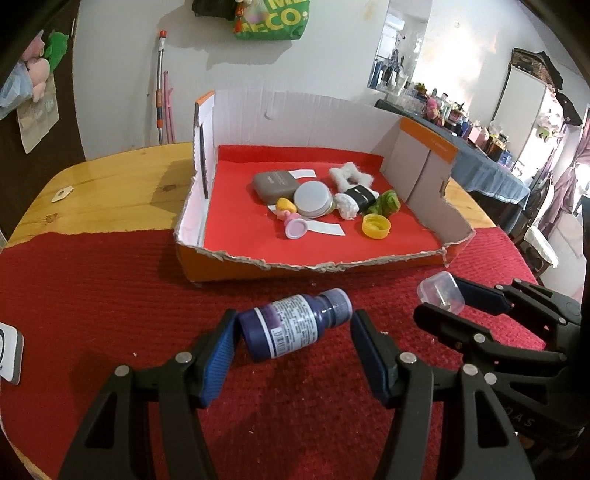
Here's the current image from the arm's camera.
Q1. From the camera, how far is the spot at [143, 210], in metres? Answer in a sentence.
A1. From the lens, the spot at [143, 210] is about 0.217 m away.

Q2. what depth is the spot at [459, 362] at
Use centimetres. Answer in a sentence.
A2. The camera is separated from the spot at [459, 362] by 14.6 cm.

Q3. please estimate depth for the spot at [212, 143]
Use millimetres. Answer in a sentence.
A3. The camera is separated from the spot at [212, 143] by 259 mm.

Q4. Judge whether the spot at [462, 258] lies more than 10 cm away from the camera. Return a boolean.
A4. True

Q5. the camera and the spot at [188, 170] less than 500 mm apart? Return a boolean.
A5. True

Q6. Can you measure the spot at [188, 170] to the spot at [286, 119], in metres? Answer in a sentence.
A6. The spot at [286, 119] lies at a distance from the spot at [188, 170] of about 0.157 m.

